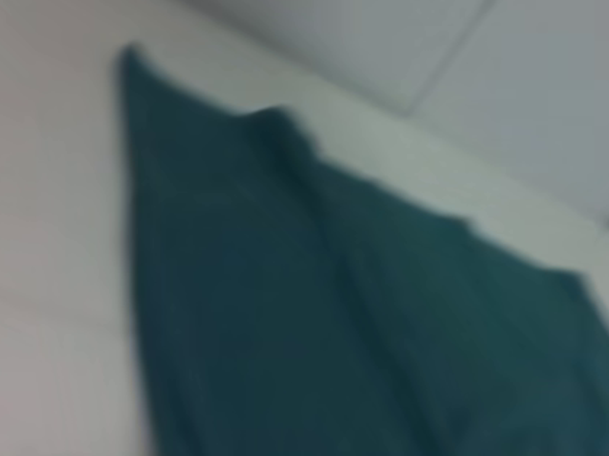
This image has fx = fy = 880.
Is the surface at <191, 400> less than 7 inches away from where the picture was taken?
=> no
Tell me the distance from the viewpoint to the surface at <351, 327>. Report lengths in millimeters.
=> 539 millimeters
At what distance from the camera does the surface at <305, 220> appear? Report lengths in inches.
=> 25.0 inches
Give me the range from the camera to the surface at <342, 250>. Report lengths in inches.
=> 24.8 inches
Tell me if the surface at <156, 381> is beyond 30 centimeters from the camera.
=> yes
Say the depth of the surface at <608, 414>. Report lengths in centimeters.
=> 67.0 centimeters
